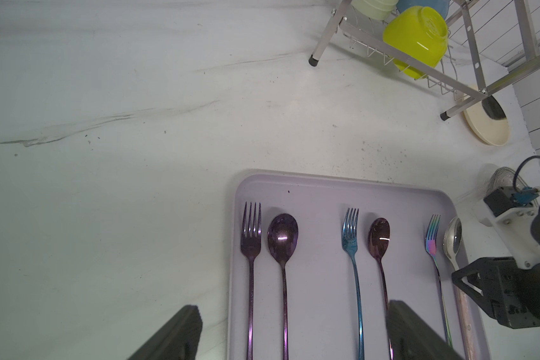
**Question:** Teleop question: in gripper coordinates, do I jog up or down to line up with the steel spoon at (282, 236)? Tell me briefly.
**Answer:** Move the gripper down.

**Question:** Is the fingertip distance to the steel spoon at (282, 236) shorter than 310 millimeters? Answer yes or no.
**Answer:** yes

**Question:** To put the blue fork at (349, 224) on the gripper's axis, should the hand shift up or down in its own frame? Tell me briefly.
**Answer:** Move down.

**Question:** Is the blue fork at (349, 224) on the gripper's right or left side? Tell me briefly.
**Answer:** My answer: right.

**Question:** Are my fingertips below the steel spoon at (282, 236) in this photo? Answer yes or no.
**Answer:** Yes.

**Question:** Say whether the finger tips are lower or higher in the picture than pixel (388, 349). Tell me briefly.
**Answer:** The finger tips are higher in the picture.

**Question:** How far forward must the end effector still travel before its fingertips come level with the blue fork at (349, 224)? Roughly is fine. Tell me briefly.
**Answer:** About 185 millimeters.

